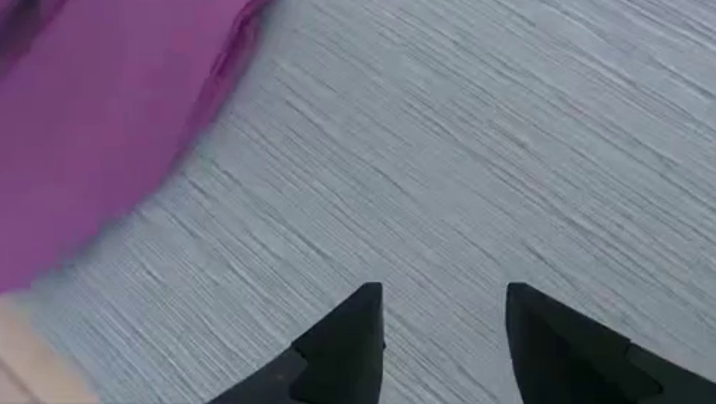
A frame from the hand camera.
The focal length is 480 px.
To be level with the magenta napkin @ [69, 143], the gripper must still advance 17.9 centimetres.
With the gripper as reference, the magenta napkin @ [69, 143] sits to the left.
